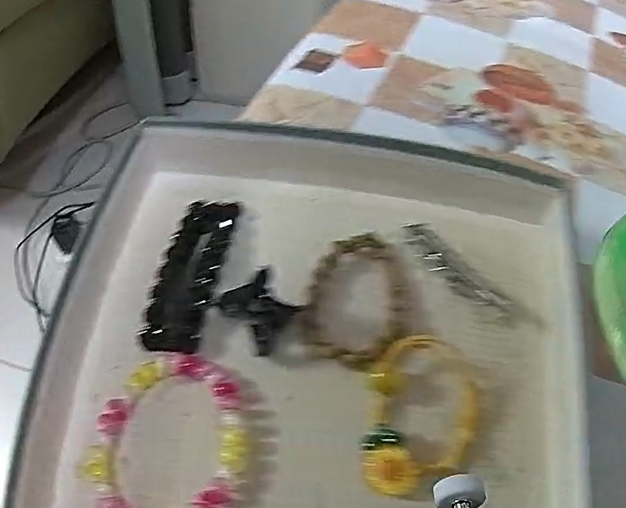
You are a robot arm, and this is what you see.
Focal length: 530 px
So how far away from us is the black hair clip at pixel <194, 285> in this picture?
9.0 in
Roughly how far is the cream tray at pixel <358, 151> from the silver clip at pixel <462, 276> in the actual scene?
3.0 in
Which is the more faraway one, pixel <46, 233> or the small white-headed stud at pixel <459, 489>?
pixel <46, 233>
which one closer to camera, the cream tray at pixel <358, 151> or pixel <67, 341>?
pixel <67, 341>
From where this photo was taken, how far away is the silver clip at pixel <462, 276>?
9.3 in
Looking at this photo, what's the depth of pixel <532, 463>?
7.4 in
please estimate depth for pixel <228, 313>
8.8 in
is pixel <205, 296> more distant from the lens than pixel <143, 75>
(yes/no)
no
